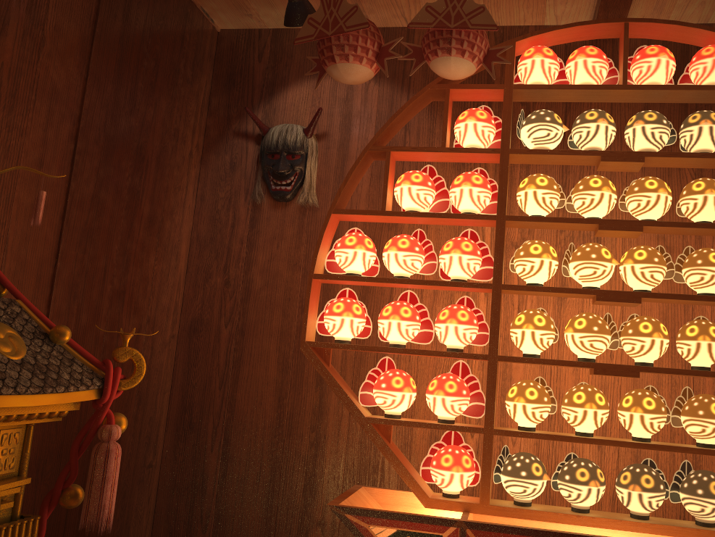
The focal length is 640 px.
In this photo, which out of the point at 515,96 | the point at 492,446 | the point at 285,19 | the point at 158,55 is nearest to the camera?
the point at 492,446

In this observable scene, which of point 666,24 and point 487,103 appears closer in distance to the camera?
point 666,24

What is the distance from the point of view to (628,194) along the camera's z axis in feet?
6.39

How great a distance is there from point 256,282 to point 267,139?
63cm

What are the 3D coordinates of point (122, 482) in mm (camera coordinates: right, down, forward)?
(-897, 821, 2534)

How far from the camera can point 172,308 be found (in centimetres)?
282

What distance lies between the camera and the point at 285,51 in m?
2.99

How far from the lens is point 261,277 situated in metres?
2.83

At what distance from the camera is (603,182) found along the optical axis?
1938 millimetres

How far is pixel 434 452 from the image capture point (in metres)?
2.04

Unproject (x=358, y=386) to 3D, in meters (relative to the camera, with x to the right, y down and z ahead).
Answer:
(0.00, 0.49, 2.65)

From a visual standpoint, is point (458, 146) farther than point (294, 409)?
No

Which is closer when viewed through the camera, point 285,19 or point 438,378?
point 438,378

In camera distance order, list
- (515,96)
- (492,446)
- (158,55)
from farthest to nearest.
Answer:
(158,55) > (515,96) > (492,446)

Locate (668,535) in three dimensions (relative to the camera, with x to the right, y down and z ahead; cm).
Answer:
(87, 75, 174)

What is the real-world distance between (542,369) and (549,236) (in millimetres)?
538

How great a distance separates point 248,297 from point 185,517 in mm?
946

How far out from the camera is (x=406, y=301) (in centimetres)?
215

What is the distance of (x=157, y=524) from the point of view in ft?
9.03

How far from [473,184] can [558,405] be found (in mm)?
1001

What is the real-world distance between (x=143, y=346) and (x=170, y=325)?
21 centimetres

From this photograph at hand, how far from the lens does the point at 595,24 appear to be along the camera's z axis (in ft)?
6.66

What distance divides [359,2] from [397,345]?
5.03 feet
